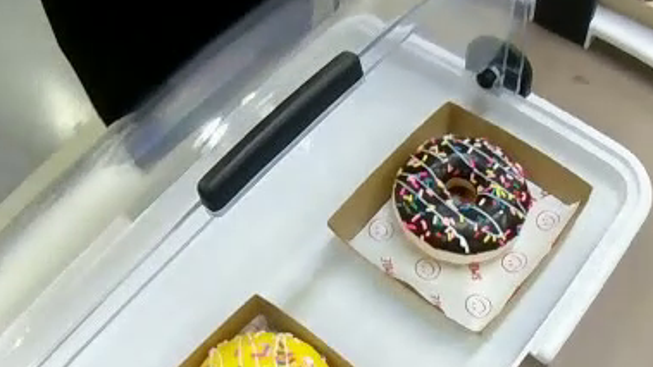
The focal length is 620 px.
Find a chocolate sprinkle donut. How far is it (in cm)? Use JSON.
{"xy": [462, 199], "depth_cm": 42.0}
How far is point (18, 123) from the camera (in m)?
1.874
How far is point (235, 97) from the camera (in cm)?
28.5
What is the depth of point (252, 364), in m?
0.373
